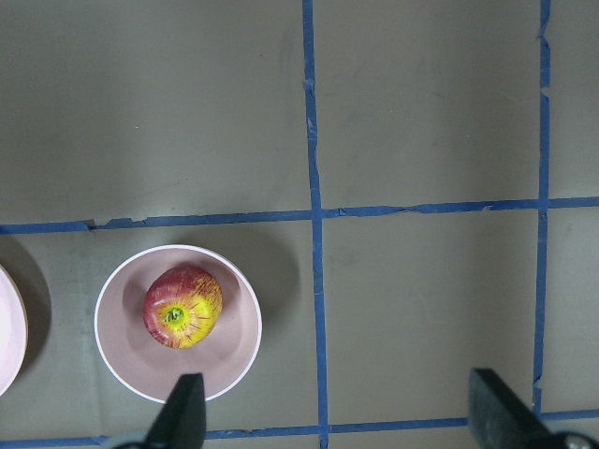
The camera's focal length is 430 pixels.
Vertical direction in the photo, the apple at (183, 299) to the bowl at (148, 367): down.
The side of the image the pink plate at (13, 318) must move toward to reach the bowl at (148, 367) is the right.
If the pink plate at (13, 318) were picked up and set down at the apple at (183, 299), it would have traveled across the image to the right.
